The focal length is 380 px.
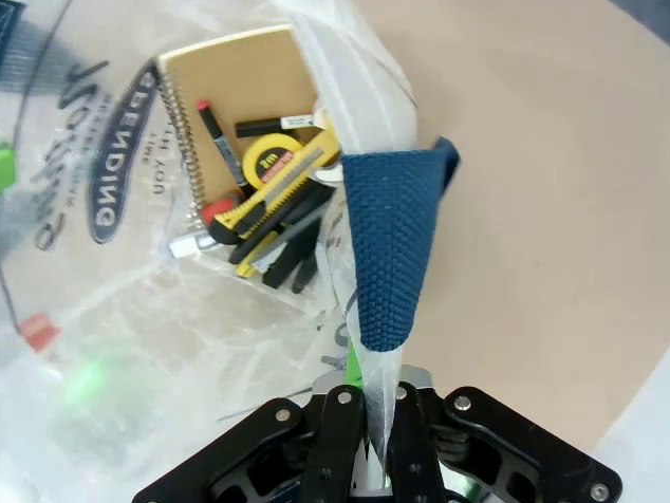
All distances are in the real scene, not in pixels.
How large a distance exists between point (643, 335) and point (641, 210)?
0.201 m

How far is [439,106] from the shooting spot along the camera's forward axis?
341 mm

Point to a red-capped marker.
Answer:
(212, 125)

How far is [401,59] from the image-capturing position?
1.071 ft

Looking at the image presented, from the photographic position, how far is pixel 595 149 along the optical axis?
1.111ft

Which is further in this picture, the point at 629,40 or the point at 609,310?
the point at 609,310

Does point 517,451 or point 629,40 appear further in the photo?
point 629,40

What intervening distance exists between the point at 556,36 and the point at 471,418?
1.266 ft

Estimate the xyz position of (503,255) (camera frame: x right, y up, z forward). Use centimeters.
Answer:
(18.5, -0.4, 39.3)

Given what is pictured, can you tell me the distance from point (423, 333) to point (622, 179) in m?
0.305

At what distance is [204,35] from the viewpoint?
318 millimetres

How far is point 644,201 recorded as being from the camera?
0.353 metres

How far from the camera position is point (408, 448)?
8.1 cm

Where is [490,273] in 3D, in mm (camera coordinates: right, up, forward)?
(174, -24, 402)

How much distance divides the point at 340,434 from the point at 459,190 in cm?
32.6

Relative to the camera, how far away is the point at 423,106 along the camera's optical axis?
0.342 m

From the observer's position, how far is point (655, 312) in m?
0.407

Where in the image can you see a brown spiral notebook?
[244,77]

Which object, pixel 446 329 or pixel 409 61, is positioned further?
pixel 446 329
